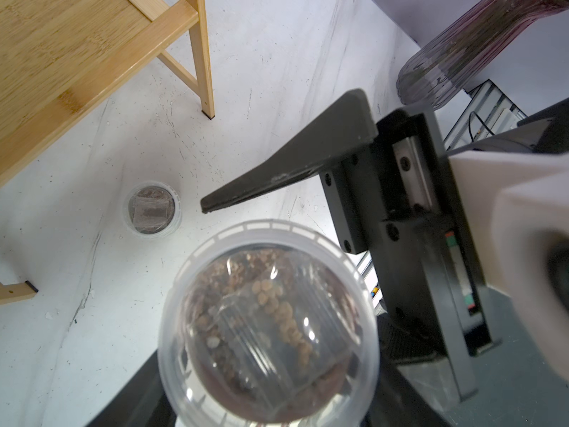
Prompt: Please compare the spot at (412, 285) and the spot at (319, 316) and say which is nearer to the camera.
Response: the spot at (319, 316)

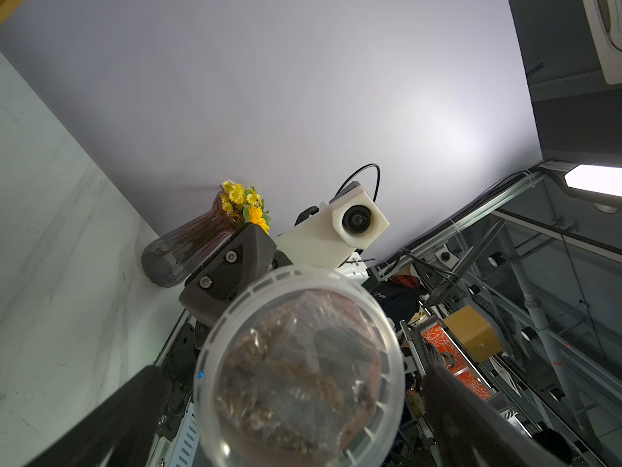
Prompt: Please compare the spot at (452, 48) and the spot at (170, 439) and say which is nearer to the camera.
Response: the spot at (170, 439)

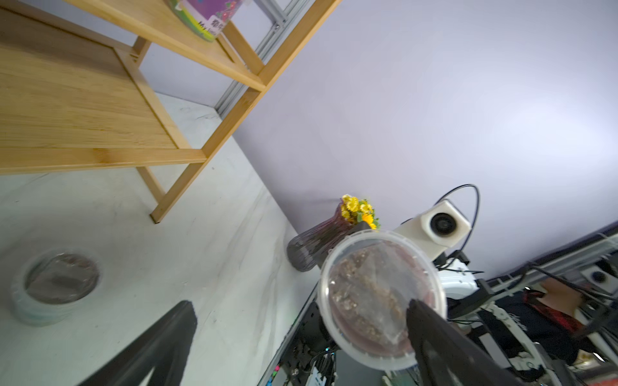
Prompt: Please compare the spot at (210, 148) and the spot at (56, 154) and say which is nearer to the camera.
Response: the spot at (56, 154)

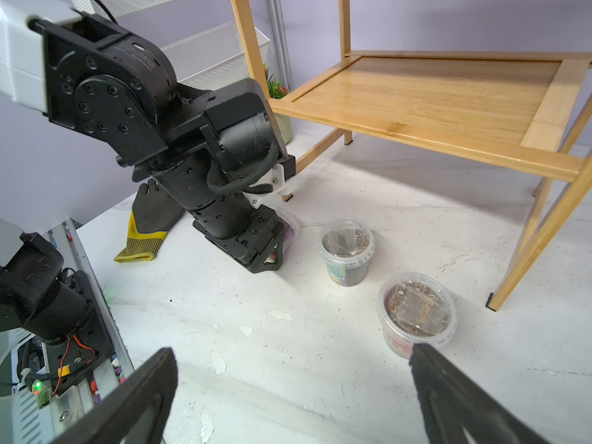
Prompt: Please compare the spot at (221, 413) and the spot at (417, 57) and say which is nearer to the camera.
Response: the spot at (221, 413)

